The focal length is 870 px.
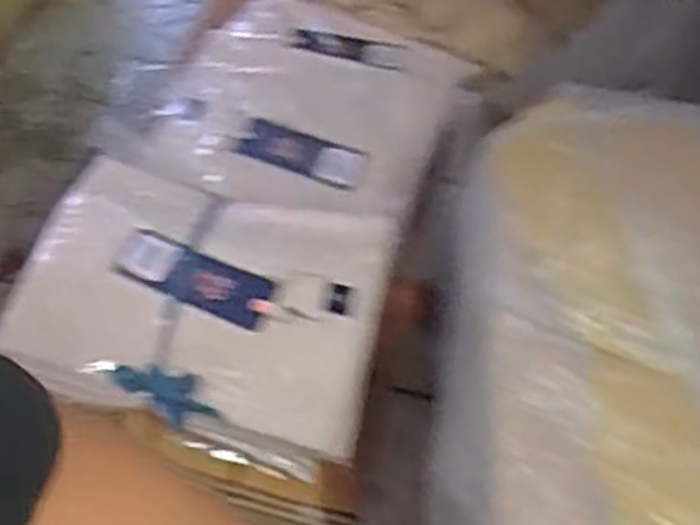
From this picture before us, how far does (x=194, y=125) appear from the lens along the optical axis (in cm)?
83.7

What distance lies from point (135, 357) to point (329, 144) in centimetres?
30.6

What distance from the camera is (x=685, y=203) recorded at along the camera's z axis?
1.964ft

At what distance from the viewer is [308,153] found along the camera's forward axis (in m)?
0.820

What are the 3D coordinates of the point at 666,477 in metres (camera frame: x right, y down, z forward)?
(0.152, 0.108, 0.460)

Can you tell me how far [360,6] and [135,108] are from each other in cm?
28.0

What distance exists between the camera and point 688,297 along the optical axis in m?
0.546

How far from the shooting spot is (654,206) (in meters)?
0.592

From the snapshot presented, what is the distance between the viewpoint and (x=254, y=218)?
717 mm

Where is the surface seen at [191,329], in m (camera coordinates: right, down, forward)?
(-0.118, 0.049, 0.618)

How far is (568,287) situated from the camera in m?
0.528

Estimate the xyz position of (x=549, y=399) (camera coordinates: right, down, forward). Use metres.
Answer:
(0.100, 0.073, 0.478)

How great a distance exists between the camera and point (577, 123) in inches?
25.00

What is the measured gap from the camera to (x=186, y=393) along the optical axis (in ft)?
1.969

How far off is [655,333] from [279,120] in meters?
0.430
